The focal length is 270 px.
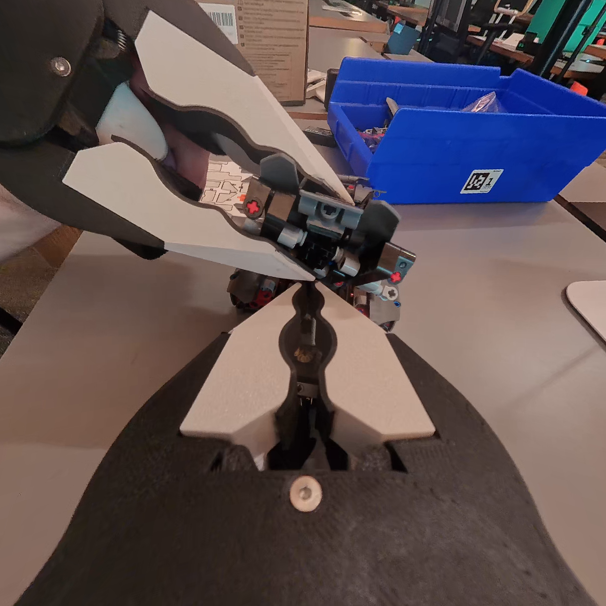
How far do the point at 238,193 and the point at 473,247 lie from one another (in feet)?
0.919

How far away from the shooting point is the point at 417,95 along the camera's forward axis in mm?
414

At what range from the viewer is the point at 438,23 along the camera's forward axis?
1.204 metres

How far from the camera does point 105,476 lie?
0.182ft

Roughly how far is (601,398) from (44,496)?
35.5 cm

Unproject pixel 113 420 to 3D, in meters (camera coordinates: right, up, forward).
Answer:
(-0.114, -0.071, 0.163)

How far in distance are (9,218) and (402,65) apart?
48.4 centimetres

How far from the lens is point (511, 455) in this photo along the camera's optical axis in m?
0.162

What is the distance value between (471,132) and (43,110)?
33.0 centimetres

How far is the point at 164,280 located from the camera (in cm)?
23.7

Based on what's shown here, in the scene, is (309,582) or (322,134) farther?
(322,134)

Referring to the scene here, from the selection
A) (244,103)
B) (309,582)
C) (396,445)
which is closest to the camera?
(309,582)

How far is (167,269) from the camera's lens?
0.803 ft

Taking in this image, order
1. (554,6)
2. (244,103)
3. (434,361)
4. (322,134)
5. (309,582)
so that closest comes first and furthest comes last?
(309,582)
(244,103)
(434,361)
(322,134)
(554,6)

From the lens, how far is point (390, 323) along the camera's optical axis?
0.164 meters

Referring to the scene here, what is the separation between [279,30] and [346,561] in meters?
0.620

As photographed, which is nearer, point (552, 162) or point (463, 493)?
point (463, 493)

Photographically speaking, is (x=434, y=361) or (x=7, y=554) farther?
(x=434, y=361)

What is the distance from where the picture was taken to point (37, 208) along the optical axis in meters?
0.103

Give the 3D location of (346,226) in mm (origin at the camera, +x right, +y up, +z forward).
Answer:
(18, 30, 108)

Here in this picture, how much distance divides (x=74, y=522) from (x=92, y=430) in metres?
0.142

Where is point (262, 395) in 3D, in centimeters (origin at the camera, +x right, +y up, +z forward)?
(-1.1, -2.5, 7.2)

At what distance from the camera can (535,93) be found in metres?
0.382
